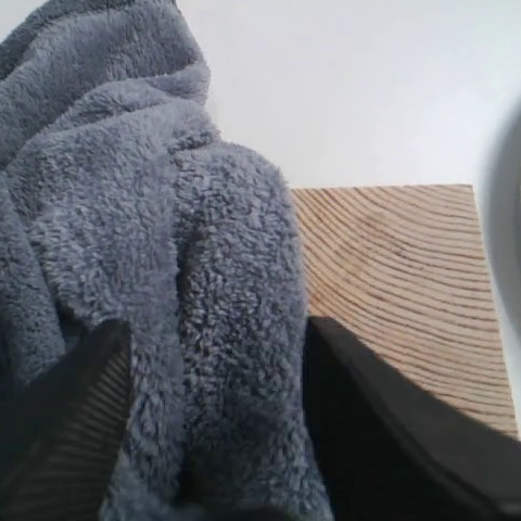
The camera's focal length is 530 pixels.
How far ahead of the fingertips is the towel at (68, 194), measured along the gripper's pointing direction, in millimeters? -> 57mm
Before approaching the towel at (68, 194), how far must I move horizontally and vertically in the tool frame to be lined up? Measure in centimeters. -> 4.6cm to the left, 2.6cm up
